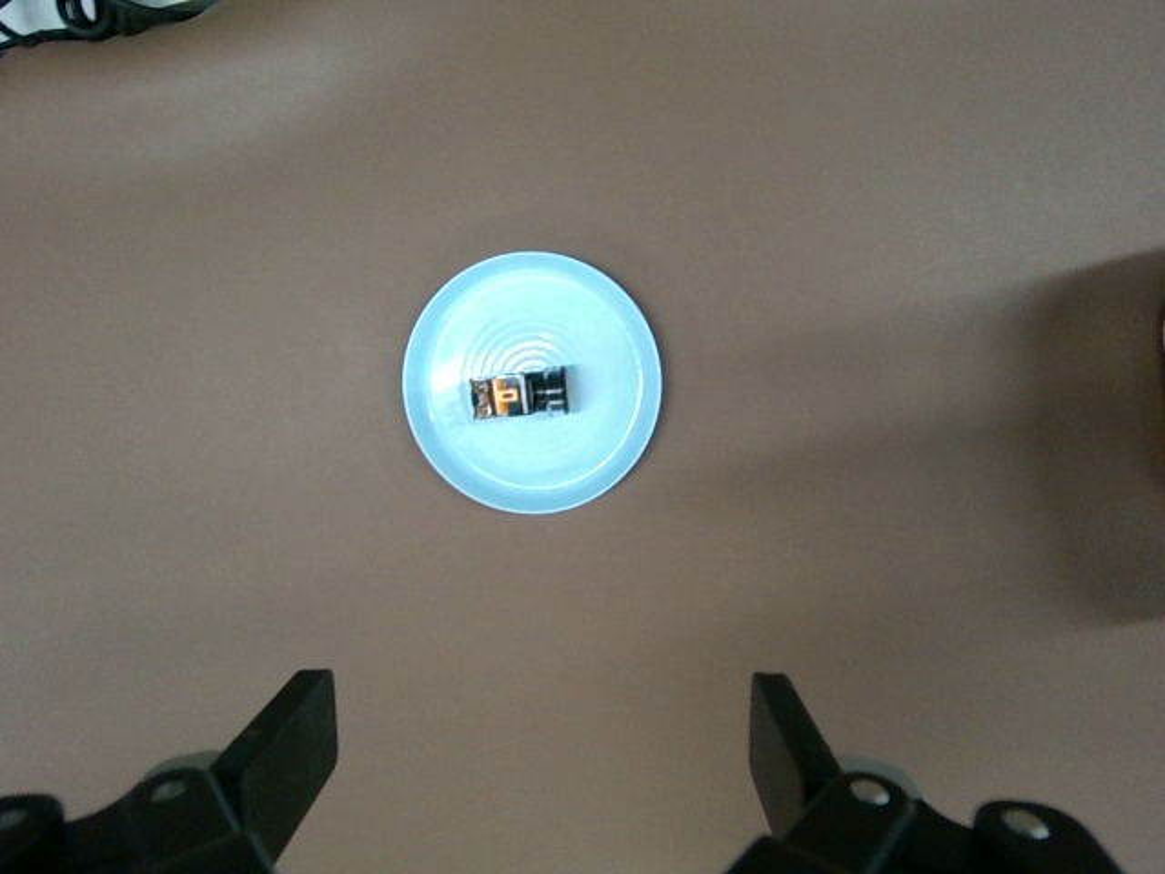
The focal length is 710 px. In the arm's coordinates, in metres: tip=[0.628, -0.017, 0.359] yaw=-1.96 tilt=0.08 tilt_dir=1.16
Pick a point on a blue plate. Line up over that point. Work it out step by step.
Blue plate: pixel (523, 310)
Spot straight below the gripper: (615, 486)
Offset right in the picture: about -0.064 m
Offset up in the picture: about 0.129 m
Picture right, in the arm's axes = (cos(yaw), sin(yaw)) = (cos(-1.96), sin(-1.96)) = (-0.379, -0.925)
Picture up, in the arm's axes = (-sin(yaw), cos(yaw)) = (0.925, -0.379)
Move = offset right * picture right + offset up * picture up = -0.064 * (-0.379, -0.925) + 0.129 * (0.925, -0.379) = (0.144, 0.010) m
New position = tip + move = (0.628, -0.017) + (0.144, 0.010) = (0.772, -0.007) m
Length of the move = sqrt(0.144^2 + 0.010^2) = 0.144 m
Lined up to begin with (within 0.02 m)? 0.144 >= 0.02, so no
